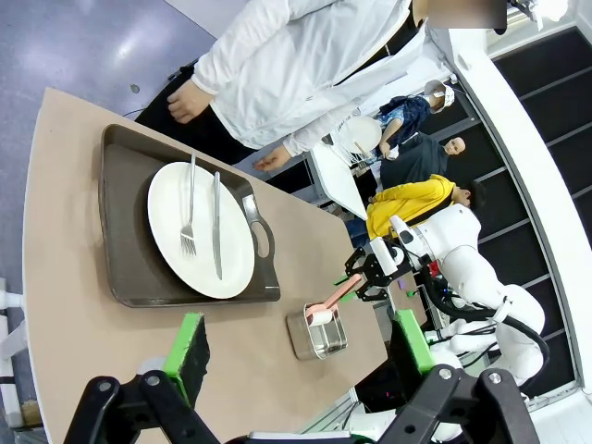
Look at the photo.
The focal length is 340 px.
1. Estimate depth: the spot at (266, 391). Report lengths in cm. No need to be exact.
In this image, the depth of the spot at (266, 391) is roughly 55 centimeters.
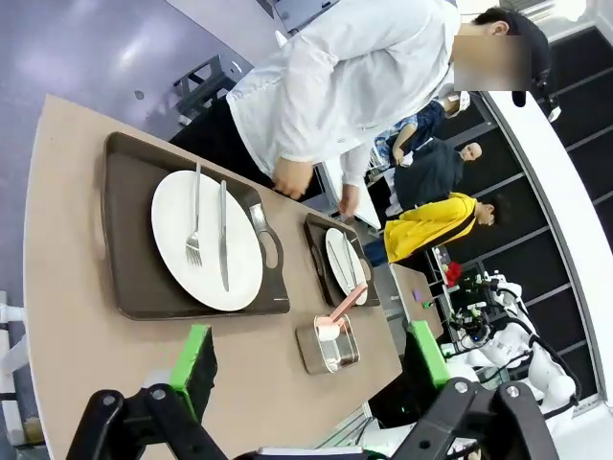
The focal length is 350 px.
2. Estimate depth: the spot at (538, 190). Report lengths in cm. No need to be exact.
In this image, the depth of the spot at (538, 190) is roughly 322 centimeters.
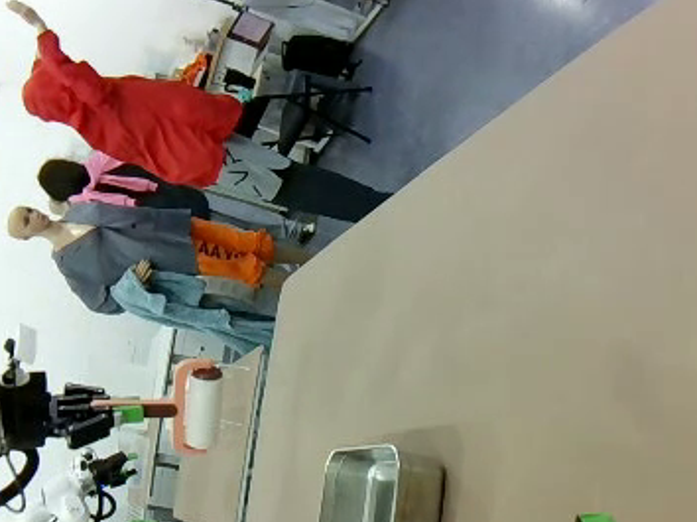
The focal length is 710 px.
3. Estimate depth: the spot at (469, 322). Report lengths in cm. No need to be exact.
In this image, the depth of the spot at (469, 322) is roughly 68 centimeters.
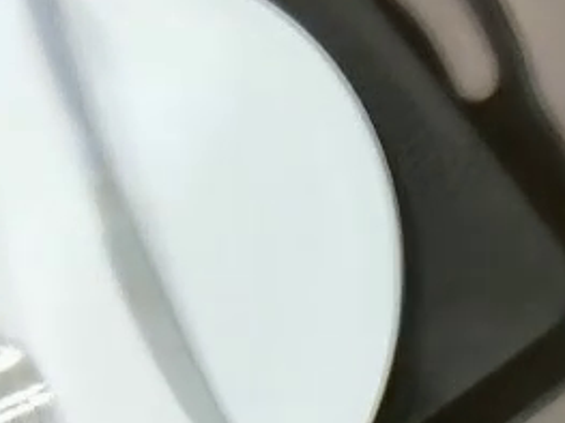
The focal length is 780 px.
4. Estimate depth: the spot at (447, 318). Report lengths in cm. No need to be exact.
In this image, the depth of the spot at (447, 318) is roughly 28 centimeters.
